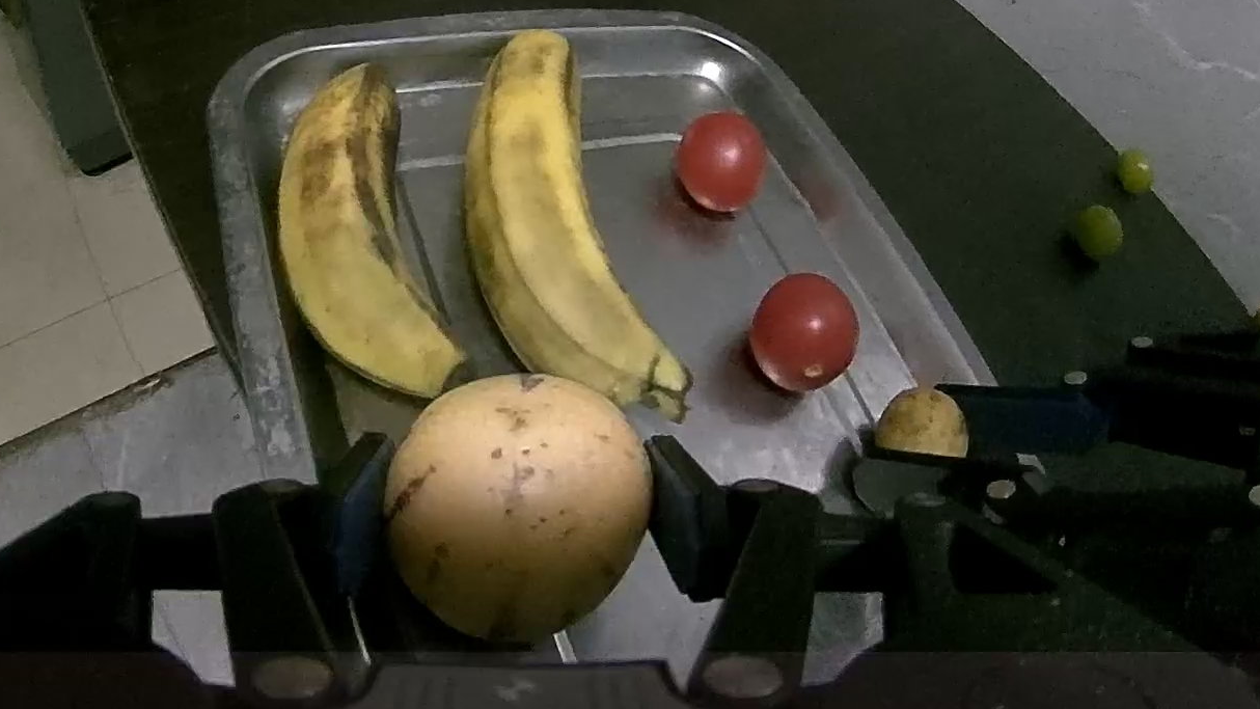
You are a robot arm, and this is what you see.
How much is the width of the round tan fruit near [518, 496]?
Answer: about 4.6cm
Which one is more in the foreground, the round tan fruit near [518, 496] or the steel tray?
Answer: the round tan fruit
